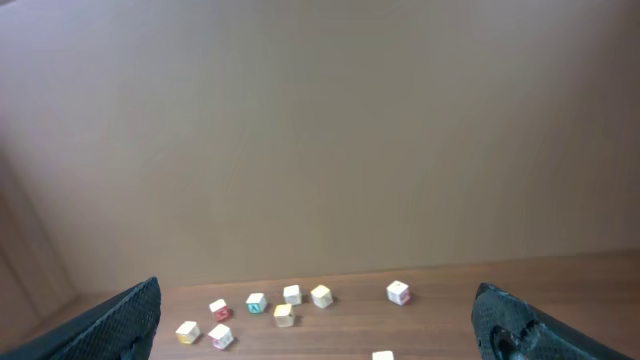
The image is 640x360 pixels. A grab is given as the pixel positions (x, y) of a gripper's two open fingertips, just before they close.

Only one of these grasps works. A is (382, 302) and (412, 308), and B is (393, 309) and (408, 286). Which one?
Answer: B

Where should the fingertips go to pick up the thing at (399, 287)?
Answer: [[385, 293], [414, 297]]

